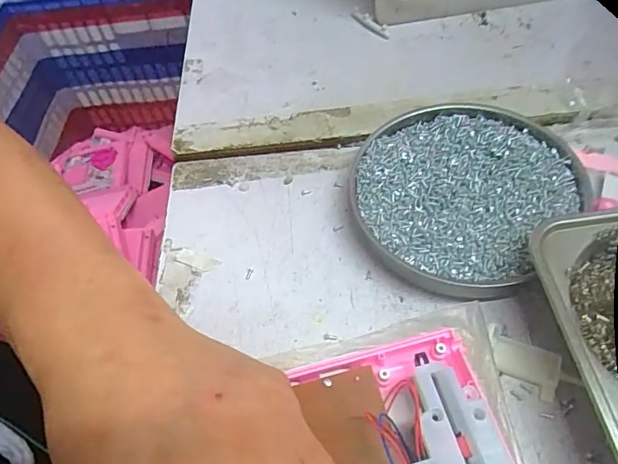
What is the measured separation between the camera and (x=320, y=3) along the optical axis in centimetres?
45.1

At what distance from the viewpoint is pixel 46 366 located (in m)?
0.174

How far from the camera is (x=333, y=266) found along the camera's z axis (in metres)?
0.298

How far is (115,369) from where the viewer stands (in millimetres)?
167

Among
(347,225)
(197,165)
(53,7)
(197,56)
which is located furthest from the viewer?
(53,7)

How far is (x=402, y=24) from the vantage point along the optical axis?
0.421 meters

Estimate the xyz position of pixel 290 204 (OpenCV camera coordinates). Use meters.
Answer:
(-0.012, -0.018, 0.328)

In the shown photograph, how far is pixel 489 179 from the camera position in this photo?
0.981 ft

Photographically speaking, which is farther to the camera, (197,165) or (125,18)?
(125,18)

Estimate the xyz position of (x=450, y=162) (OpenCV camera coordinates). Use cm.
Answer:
(9.0, -4.4, 30.9)

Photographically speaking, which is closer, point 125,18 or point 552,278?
point 552,278

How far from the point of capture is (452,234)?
0.281 m

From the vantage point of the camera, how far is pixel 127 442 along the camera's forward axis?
14.8 cm

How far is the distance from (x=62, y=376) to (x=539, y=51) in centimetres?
39.8

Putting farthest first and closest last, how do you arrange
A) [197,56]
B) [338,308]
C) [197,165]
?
[197,56], [197,165], [338,308]

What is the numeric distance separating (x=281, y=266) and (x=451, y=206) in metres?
0.110

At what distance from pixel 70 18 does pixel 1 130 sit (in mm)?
929

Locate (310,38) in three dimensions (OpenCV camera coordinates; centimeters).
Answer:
(0.1, -16.6, 42.0)

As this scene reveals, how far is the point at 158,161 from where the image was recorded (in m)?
1.063

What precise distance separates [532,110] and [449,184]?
0.102 m

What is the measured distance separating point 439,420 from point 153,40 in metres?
1.075

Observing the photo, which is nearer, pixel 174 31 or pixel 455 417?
pixel 455 417

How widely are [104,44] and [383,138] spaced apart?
986mm
